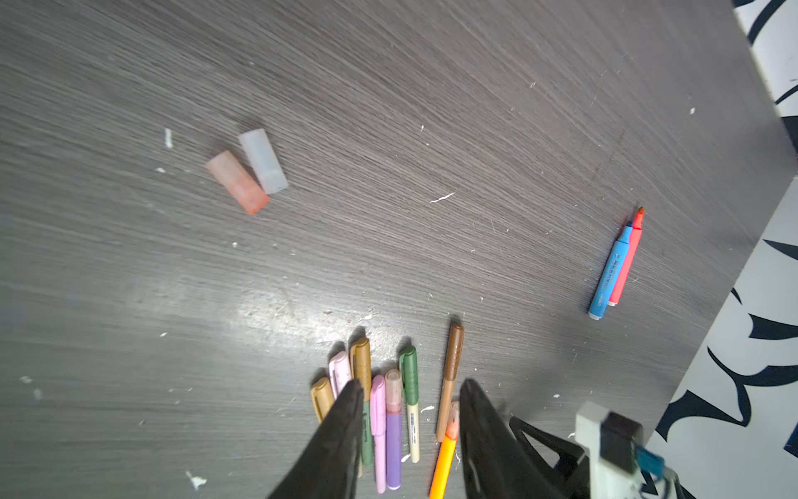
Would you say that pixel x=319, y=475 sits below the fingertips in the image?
Yes.

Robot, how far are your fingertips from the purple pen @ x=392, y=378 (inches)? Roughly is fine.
7 inches.

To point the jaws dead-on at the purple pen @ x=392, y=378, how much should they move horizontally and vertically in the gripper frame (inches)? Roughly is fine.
1 inch left, then 5 inches down.

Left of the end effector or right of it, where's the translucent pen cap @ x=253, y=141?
Left.

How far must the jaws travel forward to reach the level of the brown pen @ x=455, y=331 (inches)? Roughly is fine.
6 inches.

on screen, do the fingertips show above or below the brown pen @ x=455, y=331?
In the camera image, the fingertips are below the brown pen @ x=455, y=331.

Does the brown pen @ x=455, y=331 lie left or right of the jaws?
Right.

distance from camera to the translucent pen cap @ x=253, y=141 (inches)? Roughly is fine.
7 inches.

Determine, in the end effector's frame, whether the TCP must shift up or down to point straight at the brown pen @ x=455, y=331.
Move down.

